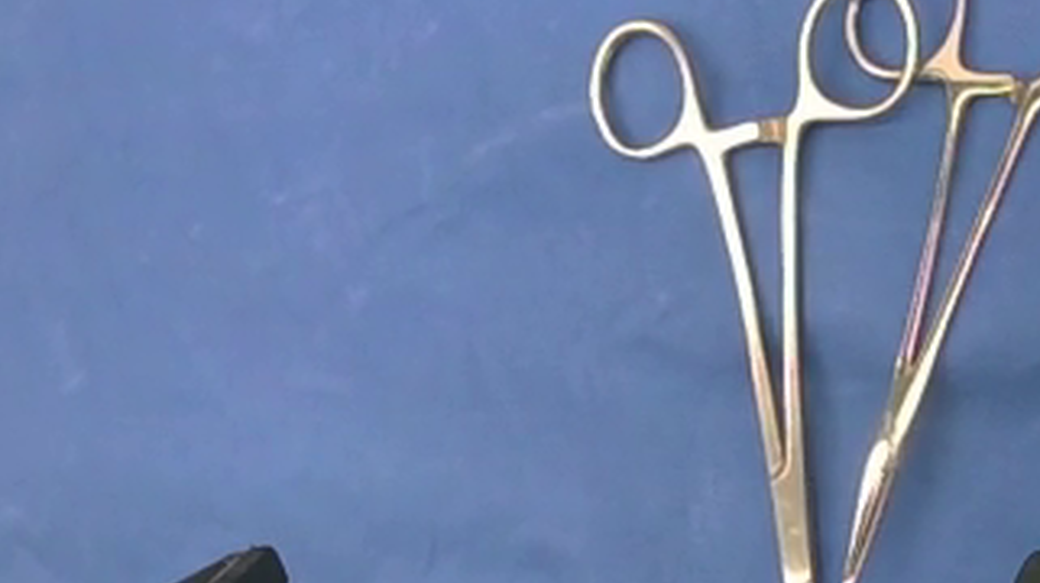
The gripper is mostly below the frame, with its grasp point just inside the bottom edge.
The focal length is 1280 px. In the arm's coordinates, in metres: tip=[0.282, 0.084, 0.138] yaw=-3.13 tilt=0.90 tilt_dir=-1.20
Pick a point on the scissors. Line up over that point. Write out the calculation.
Scissors: pixel (782, 422)
Spot straight below the gripper: (887, 491)
Gap right in the image ≈ -0.022 m
Gap up in the image ≈ 0.013 m
Image right, in the arm's axes = (cos(yaw), sin(yaw)) = (cos(-3.13), sin(-3.13)) = (-1.000, -0.012)
Image up, in the arm's axes = (-sin(yaw), cos(yaw)) = (0.012, -1.000)
Move = gap right * image right + gap up * image up = -0.022 * (-1.000, -0.012) + 0.013 * (0.012, -1.000) = (0.022, -0.013) m
Goal = tip + move = (0.282, 0.084) + (0.022, -0.013) = (0.304, 0.071) m
Distance to move = sqrt(0.022^2 + (-0.013)^2) = 0.026 m
Lined up already (within 0.02 m)? 0.026 >= 0.02, so no
